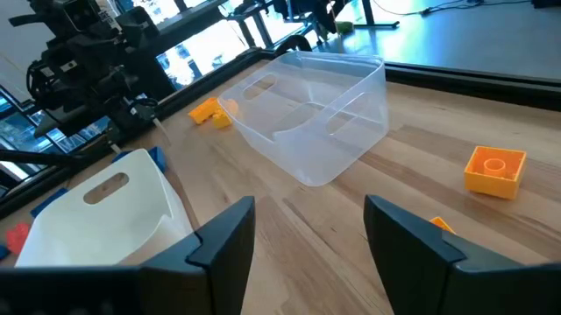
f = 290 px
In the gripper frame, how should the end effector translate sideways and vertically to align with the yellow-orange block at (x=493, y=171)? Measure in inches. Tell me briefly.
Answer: Move 5.7 inches to the right and 1.0 inches down.
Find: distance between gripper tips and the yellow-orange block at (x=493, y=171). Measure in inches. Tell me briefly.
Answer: 6.9 inches from the fingertips.
